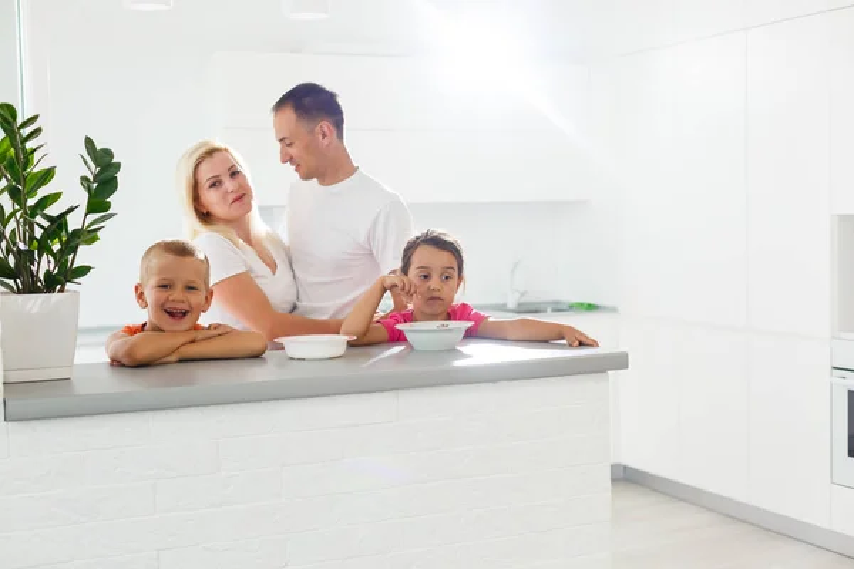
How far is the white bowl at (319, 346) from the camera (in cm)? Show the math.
Opposite edges: (276, 340), (353, 338)
Actual size: about 17.1 cm
Size in pixels = sqrt((353 - 276)^2 + (340 - 338)^2) = 77 px
Focal length: about 1120 px
Depth = focal length * actual size / size in pixels = 1120 * 17.1 / 77 = 248.7 cm
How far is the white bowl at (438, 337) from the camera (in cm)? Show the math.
Opposite edges: (395, 327), (473, 323)
Actual size: about 18.6 cm
Size in pixels = sqrt((473 - 395)^2 + (327 - 323)^2) = 78 px
Depth = focal length * actual size / size in pixels = 1120 * 18.6 / 78 = 267.1 cm
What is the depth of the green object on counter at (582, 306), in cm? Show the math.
Opposite edges: (569, 305), (599, 307)
Actual size: about 15.4 cm
Size in pixels = sqrt((599 - 569)^2 + (307 - 305)^2) = 30 px
Depth = focal length * actual size / size in pixels = 1120 * 15.4 / 30 = 574.9 cm
